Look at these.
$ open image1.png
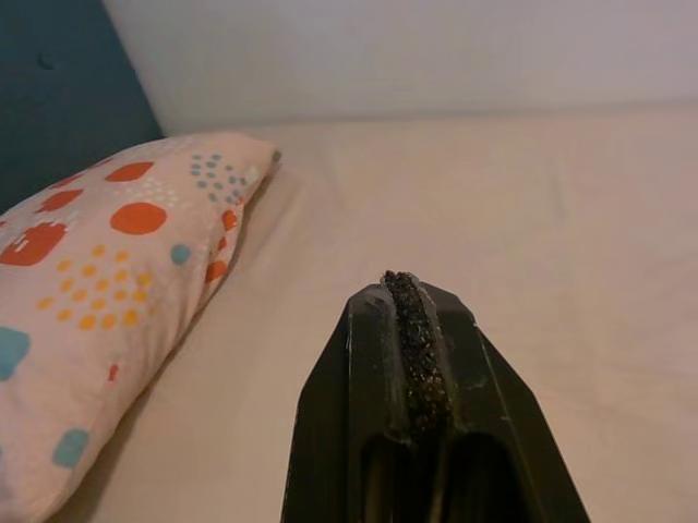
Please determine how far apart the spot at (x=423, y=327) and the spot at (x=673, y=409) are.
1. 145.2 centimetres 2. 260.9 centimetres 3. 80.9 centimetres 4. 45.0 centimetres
4
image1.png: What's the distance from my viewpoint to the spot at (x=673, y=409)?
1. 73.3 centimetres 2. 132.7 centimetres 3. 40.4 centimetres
3
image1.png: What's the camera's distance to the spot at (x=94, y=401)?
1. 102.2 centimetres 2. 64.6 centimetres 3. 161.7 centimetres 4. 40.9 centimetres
4
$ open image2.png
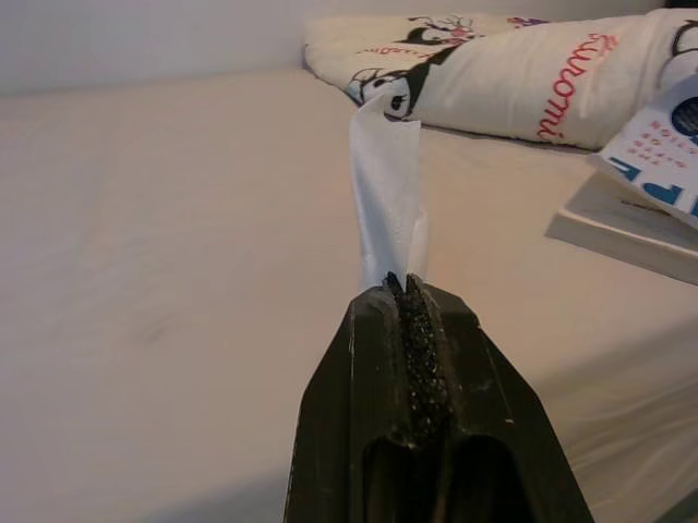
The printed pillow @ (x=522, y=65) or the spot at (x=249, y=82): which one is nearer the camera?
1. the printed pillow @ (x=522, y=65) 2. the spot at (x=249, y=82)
1
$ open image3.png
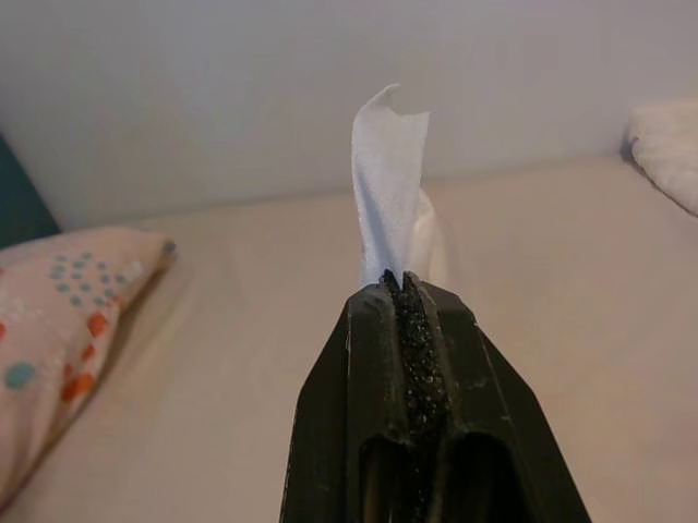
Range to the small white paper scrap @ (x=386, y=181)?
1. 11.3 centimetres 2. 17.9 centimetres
1
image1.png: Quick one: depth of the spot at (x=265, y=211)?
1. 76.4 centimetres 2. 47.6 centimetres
1
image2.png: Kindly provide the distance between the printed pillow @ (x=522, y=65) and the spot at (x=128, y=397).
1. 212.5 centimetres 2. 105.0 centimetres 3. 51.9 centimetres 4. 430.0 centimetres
3
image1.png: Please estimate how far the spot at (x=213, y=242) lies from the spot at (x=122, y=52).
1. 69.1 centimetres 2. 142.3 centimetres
1
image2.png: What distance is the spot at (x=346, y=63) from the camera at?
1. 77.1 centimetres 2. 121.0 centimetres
1
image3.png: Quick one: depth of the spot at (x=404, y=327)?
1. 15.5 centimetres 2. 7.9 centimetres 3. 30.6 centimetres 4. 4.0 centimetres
2
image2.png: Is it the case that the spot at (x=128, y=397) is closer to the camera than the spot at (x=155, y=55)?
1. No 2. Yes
2
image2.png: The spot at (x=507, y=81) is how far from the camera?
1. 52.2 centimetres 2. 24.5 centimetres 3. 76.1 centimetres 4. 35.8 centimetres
1
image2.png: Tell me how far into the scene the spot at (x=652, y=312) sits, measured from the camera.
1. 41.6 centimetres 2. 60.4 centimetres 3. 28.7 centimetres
3
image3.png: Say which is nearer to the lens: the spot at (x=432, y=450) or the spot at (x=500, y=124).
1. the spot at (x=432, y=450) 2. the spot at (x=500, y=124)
1
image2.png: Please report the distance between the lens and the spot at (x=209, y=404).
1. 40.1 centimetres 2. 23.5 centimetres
2
